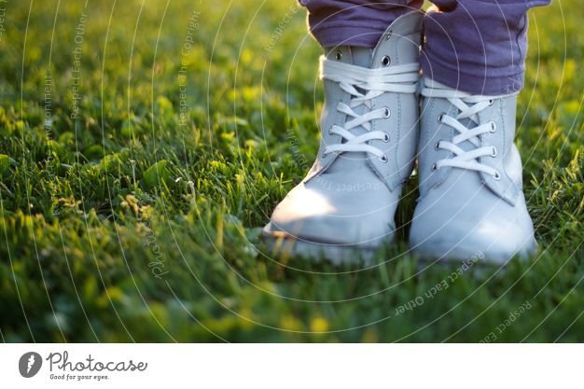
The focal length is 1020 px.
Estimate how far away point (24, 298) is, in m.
0.653
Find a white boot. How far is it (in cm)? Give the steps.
Position in the image: (357, 151)
Opposite edges: (320, 256), (408, 13)
Size in pixels = √((408 − 320)² + (256 − 13)²) = 258 px
True size ≈ 19.1 cm
Depth = focal length × true size ÷ size in pixels = 1020 × 19.1 ÷ 258 = 75.5 cm
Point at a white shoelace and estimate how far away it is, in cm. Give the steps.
Position in the image: (364, 98)
Opposite edges: (344, 151), (382, 67)
Size in pixels = √((382 − 344)² + (151 − 67)²) = 92 px
True size ≈ 6.9 cm
Depth = focal length × true size ÷ size in pixels = 1020 × 6.9 ÷ 92 = 76.5 cm
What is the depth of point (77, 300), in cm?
65.2
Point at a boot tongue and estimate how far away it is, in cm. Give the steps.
Position in the image: (360, 62)
Opposite edges: (354, 159), (362, 47)
Size in pixels = √((362 − 354)² + (159 − 47)²) = 112 px
True size ≈ 8.4 cm
Depth = focal length × true size ÷ size in pixels = 1020 × 8.4 ÷ 112 = 76.5 cm
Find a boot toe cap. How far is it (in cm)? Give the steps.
Position in the image: (333, 217)
Opposite edges: (272, 213), (393, 222)
Size in pixels = √((393 − 272)² + (222 − 213)²) = 121 px
True size ≈ 8.4 cm
Depth = focal length × true size ÷ size in pixels = 1020 × 8.4 ÷ 121 = 70.8 cm
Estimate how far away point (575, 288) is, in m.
0.671
